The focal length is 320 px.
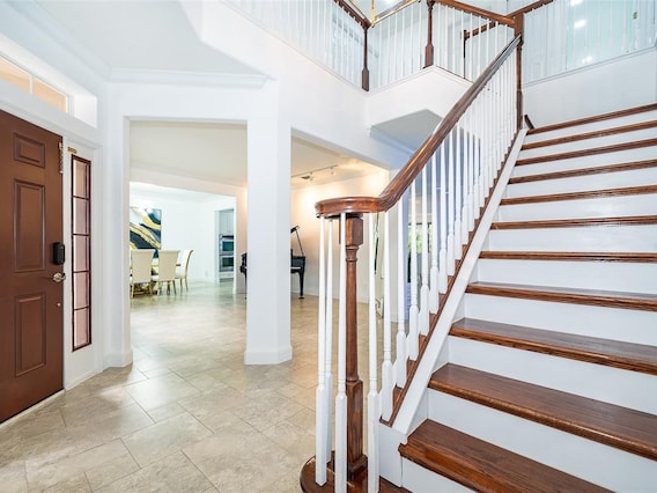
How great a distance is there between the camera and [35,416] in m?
1.96

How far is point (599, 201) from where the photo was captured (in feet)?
6.33

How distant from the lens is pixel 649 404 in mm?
1089

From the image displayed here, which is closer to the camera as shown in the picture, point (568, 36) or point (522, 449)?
point (522, 449)

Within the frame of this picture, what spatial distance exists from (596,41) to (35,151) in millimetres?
5719

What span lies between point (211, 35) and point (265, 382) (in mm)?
2676

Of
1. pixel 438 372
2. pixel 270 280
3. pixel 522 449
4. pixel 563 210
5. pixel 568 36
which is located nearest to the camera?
pixel 522 449

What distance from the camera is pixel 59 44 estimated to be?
2.24 m

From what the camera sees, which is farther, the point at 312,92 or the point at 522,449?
the point at 312,92

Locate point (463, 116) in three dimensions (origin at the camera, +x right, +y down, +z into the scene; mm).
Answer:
(823, -796, 1948)

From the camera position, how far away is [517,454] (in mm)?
1143

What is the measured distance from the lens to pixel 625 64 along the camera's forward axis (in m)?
3.43

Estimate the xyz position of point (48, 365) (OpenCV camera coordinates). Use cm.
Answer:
(-194, 82, 218)

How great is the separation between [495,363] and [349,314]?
2.40 feet

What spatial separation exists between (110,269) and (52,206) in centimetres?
69

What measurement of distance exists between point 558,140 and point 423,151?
1942 mm

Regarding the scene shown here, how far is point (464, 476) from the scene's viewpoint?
106 centimetres

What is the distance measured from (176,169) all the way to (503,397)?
20.5ft

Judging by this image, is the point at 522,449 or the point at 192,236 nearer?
the point at 522,449

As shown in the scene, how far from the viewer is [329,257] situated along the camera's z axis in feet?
4.13

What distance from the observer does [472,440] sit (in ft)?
3.99

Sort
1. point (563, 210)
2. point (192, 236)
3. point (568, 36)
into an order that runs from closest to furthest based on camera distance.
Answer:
point (563, 210)
point (568, 36)
point (192, 236)

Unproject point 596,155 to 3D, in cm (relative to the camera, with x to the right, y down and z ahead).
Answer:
(193, -66, 231)
